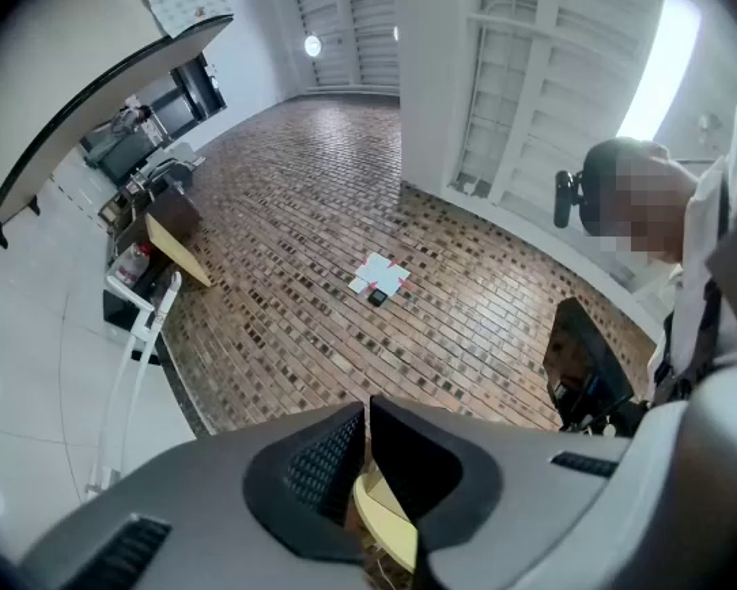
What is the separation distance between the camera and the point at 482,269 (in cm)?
119.9

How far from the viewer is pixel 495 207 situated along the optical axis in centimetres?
145.3

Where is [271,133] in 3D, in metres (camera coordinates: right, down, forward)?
(-1.663, -2.791, 2.811)

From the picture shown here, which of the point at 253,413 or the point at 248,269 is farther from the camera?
the point at 248,269

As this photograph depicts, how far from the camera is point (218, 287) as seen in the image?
4.398ft

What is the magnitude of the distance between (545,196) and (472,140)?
73.1cm

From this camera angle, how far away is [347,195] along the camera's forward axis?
5.437 feet

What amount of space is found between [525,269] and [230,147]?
4.69 meters

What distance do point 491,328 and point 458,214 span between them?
0.90m

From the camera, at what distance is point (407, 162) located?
1.52 meters

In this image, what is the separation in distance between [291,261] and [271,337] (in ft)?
1.80

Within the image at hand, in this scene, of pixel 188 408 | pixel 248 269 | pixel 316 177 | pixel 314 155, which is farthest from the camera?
pixel 314 155

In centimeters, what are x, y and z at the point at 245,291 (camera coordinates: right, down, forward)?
(-85.3, -2.6, 129.5)

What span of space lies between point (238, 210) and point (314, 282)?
1334 millimetres

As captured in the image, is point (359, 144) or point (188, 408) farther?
point (359, 144)

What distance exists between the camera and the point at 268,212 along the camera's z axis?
1677 mm

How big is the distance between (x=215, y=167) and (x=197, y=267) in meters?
2.32

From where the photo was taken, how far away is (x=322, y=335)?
43.52 inches

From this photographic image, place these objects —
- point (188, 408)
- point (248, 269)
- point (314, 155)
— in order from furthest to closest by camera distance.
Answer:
point (314, 155) → point (248, 269) → point (188, 408)

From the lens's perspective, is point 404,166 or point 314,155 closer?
point 404,166

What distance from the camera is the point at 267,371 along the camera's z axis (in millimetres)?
1031

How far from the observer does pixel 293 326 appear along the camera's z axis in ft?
3.76

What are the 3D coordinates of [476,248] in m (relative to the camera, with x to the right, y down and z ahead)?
(0.730, -0.320, 1.280)
